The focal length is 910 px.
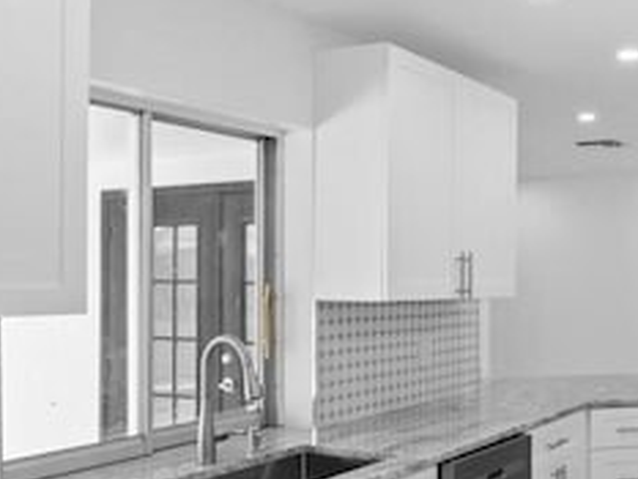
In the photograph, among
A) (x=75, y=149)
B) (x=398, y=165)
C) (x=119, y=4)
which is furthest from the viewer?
(x=398, y=165)

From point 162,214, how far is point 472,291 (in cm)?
137

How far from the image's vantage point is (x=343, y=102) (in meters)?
3.67

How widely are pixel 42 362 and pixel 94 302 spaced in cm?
29

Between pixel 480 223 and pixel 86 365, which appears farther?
pixel 480 223

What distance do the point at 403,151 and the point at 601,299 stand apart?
5.08 metres

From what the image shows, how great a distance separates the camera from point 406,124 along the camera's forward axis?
363cm

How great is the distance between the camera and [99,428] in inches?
125

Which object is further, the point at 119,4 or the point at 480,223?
the point at 480,223

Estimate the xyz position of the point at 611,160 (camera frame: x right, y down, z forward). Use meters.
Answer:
(2.48, -0.68, 7.44)

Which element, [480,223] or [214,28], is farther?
[480,223]

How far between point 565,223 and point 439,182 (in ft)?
16.1

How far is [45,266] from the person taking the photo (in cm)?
227

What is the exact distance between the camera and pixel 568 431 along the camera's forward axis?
12.8ft

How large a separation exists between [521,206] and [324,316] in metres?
5.30

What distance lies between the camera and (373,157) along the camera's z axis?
11.7ft

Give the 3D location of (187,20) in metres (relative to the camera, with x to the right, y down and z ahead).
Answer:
(-0.42, -0.73, 3.23)

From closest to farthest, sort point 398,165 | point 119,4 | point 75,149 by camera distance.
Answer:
point 75,149 → point 119,4 → point 398,165

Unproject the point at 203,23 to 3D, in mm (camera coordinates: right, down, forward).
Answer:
(-372, -740, 3297)

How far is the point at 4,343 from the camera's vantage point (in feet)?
9.43

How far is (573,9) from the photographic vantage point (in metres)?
3.41

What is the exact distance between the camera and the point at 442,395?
439 centimetres

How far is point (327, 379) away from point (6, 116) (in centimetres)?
188
